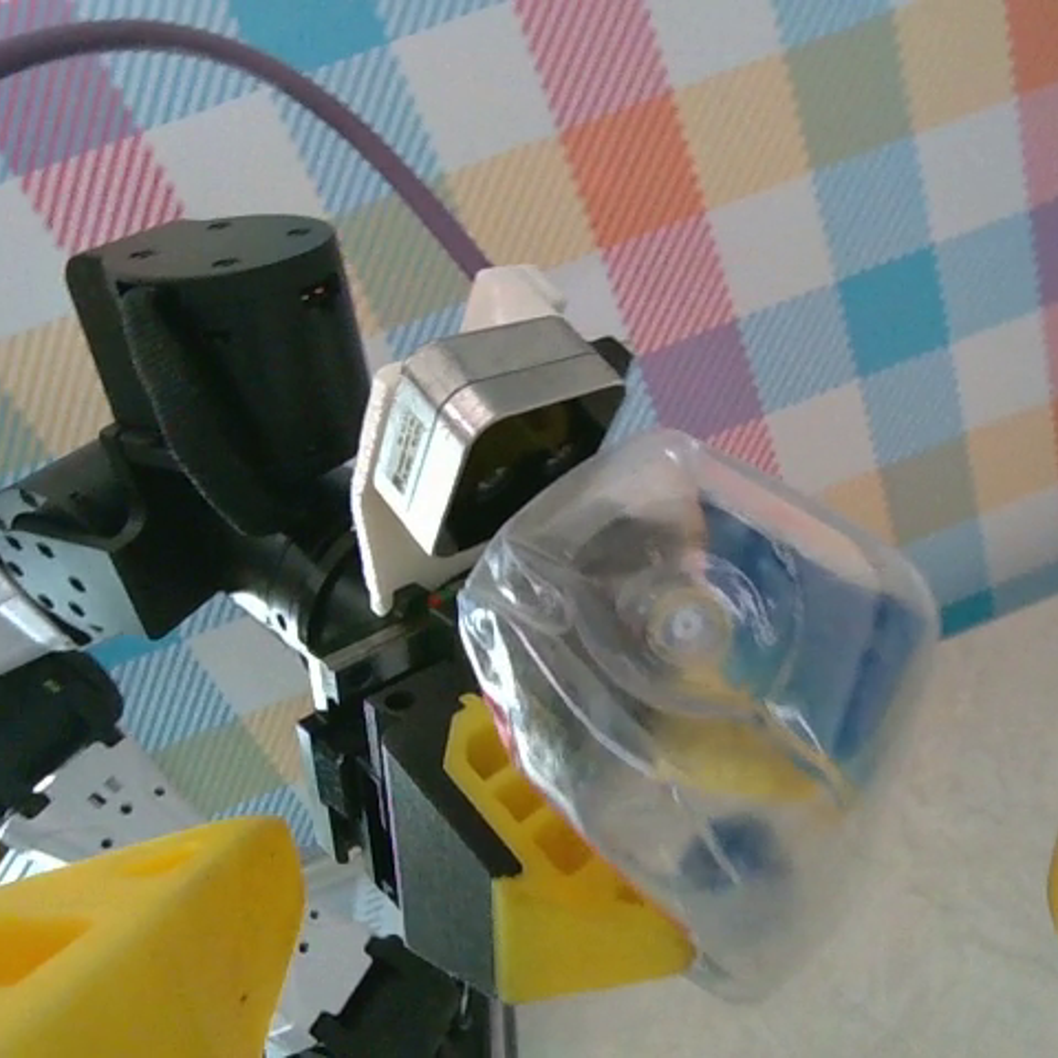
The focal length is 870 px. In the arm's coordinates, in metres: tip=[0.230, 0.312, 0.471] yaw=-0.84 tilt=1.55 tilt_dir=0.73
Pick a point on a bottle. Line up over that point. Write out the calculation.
Bottle: pixel (693, 730)
Spot straight below the gripper: below the image
Error right in the image ≈ 0.002 m
Error up in the image ≈ 0.022 m
Image right, in the arm's axes = (cos(yaw), sin(yaw)) = (cos(-0.84), sin(-0.84)) = (0.667, -0.745)
Image up, in the arm's axes = (-sin(yaw), cos(yaw)) = (0.745, 0.667)
Move = error right · image right + error up · image up = 0.002 · (0.667, -0.745) + 0.022 · (0.745, 0.667) = (0.018, 0.013) m
Goal = tip + move = (0.230, 0.312) + (0.018, 0.013) = (0.248, 0.325) m
Distance to move = √(0.018² + 0.013²) = 0.022 m
Lined up before the move (within 0.02 m)? 0.022 ≥ 0.02, so no
